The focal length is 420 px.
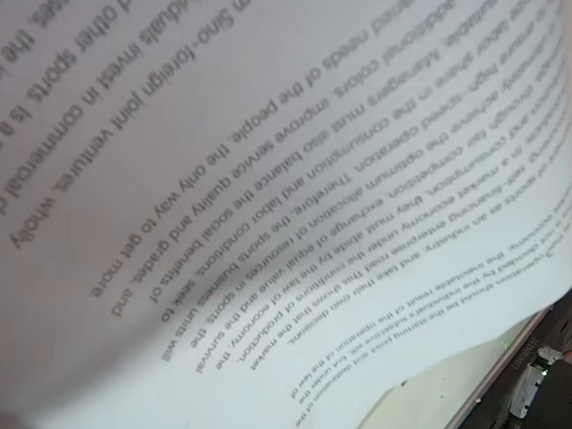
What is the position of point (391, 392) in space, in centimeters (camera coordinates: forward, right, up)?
(19.0, 4.7, -7.5)

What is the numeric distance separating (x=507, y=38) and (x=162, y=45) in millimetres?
85

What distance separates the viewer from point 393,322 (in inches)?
6.33

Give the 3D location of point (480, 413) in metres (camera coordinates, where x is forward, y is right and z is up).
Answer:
(0.277, 0.125, -0.121)

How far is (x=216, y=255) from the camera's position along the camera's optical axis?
105 millimetres

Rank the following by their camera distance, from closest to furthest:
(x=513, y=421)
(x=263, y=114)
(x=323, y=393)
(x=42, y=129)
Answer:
(x=42, y=129) < (x=263, y=114) < (x=323, y=393) < (x=513, y=421)

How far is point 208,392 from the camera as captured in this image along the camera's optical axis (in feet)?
0.38

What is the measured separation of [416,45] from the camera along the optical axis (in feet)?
0.33

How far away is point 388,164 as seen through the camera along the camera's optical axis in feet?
0.38

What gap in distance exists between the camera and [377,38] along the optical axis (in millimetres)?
96

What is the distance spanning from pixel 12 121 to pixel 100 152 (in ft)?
0.05

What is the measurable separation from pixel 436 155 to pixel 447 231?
0.098ft

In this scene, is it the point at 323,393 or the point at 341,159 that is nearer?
the point at 341,159

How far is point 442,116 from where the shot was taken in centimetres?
11.4

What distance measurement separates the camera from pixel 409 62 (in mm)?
102

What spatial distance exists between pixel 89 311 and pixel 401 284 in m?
0.10

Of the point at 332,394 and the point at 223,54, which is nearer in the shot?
the point at 223,54

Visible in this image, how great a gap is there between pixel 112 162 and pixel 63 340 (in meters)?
0.04

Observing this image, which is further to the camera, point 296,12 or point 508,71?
point 508,71

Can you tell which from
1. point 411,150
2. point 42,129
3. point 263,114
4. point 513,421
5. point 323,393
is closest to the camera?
point 42,129

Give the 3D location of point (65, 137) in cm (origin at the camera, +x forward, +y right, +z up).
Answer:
(7.4, -4.1, 1.3)

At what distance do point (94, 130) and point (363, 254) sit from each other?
0.09 meters

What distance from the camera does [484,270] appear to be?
15.8 centimetres
